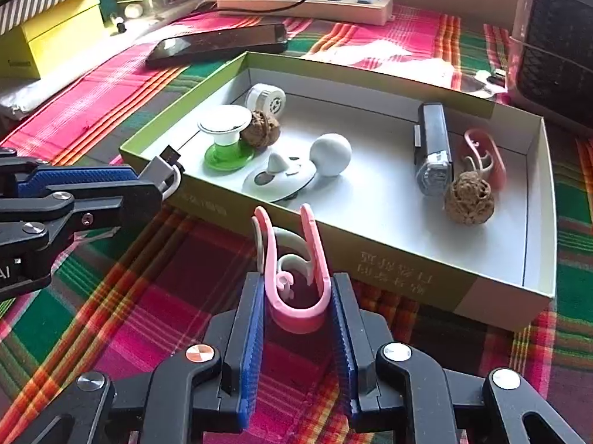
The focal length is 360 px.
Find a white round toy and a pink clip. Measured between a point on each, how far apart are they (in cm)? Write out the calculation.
White round toy: pixel (329, 153), depth ≈ 21.0 cm
Pink clip: pixel (294, 319), depth ≈ 10.4 cm
Gap across the image ≈ 6.5 cm
Depth gap = 21.0 − 10.4 = 10.6 cm
Distance = √(gap across the image² + depth gap²) = √(6.5² + 10.6²) = 12.4 cm
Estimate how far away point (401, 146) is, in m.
0.240
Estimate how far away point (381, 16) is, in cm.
41.2
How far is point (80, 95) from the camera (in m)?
0.350
